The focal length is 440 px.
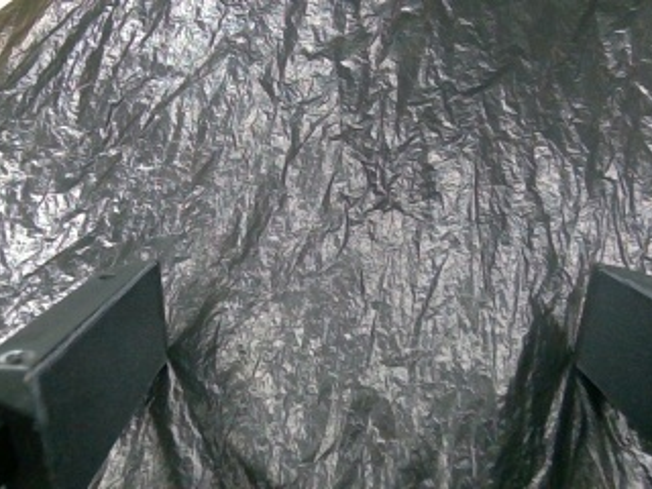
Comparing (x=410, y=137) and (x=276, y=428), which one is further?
(x=410, y=137)

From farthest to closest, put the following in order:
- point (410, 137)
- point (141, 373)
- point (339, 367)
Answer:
point (410, 137) > point (339, 367) > point (141, 373)

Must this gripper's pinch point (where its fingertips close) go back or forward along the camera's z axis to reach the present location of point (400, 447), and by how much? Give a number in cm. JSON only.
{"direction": "back", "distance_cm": 2.4}

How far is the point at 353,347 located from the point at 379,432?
0.018 meters

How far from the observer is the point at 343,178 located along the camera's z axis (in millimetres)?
117

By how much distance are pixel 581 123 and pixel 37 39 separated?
0.551ft

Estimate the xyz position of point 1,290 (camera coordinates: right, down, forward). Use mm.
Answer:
(-75, 11, 102)

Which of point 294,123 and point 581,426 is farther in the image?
point 294,123

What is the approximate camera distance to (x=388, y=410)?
0.299ft

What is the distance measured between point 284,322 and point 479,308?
0.045 metres

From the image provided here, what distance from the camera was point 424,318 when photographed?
3.93 inches

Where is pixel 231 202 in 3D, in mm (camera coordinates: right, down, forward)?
(-24, -11, 113)

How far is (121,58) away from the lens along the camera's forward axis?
0.445ft

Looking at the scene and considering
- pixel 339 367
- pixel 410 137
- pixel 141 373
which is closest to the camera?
pixel 141 373

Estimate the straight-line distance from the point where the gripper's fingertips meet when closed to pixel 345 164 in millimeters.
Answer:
29

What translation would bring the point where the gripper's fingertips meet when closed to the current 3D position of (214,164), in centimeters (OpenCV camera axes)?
(-3.8, -2.8, 0.6)

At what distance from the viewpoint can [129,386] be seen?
0.071 metres

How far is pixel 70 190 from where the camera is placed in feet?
0.376

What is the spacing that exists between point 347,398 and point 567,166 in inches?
3.33

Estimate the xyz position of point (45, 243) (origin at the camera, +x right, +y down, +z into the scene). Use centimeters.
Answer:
(-6.9, 0.0, 10.8)

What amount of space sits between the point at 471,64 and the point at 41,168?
12.7cm

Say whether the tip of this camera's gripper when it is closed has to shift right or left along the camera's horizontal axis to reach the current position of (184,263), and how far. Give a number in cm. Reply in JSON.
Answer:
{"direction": "left", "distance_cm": 4.3}

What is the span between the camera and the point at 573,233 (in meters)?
0.109

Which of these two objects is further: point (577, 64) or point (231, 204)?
point (577, 64)

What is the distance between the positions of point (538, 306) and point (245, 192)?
0.076m

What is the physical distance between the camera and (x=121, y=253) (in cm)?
10.5

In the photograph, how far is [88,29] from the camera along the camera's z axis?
14.2cm
